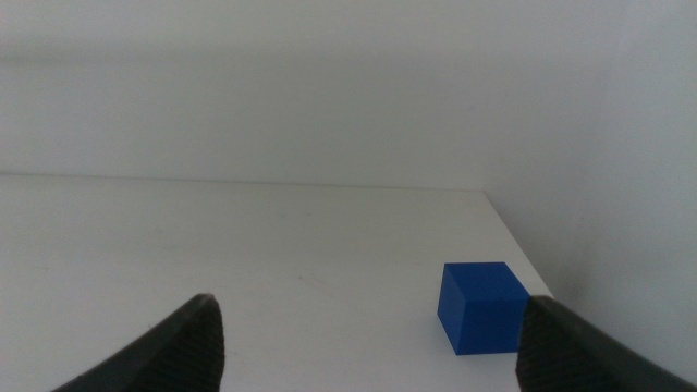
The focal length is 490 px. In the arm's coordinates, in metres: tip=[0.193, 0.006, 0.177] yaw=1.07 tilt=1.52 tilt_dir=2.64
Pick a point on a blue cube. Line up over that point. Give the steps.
Blue cube: at (482, 307)
Going straight down, the gripper lands: below the picture
Error right in the picture ≈ 0.100 m
Error up in the picture ≈ 0.198 m
Picture right, in the arm's axes = (cos(yaw), sin(yaw)) = (cos(1.07), sin(1.07)) = (0.480, 0.877)
Picture up, in the arm's axes = (-sin(yaw), cos(yaw)) = (-0.877, 0.480)
Move = error right × picture right + error up × picture up = 0.100 × (0.480, 0.877) + 0.198 × (-0.877, 0.480) = (-0.126, 0.183) m
New position = tip + move = (0.193, 0.006) + (-0.126, 0.183) = (0.067, 0.189) m
Length of the move = √((-0.126)² + 0.183²) = 0.222 m
Lined up already (within 0.02 m)? 0.222 ≥ 0.02, so no
